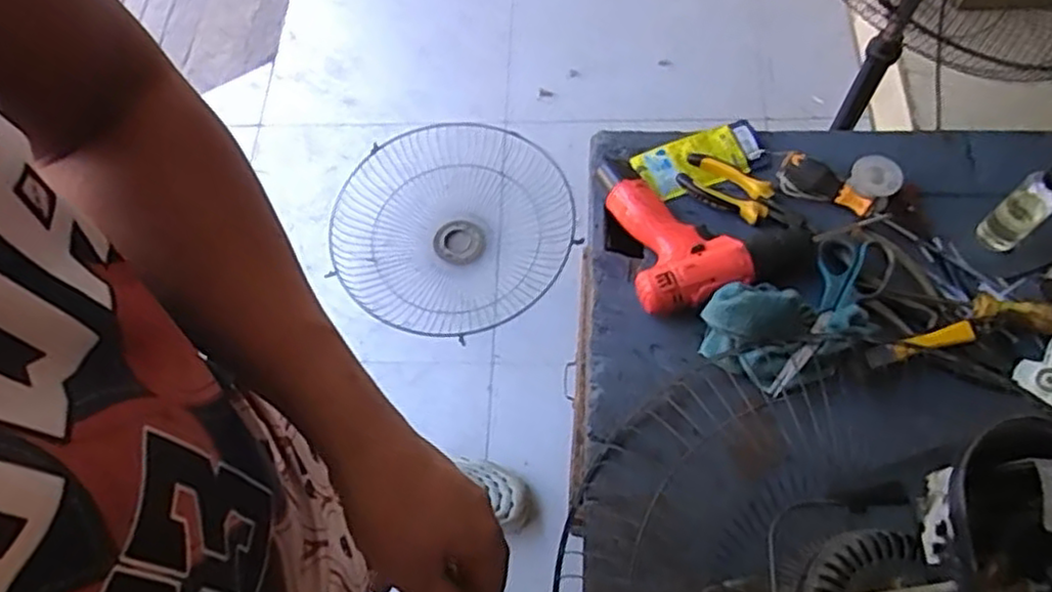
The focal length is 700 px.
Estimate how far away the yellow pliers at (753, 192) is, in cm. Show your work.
Opposite edges: (689, 162), (808, 223)
Real size parallel to the image plane ≈ 14.9 cm
Apparent size = √((808 - 689)² + (223 - 162)²) = 134 px
Depth = focal length × real size / apparent size = 700 × 14.9 / 134 = 77.8 cm
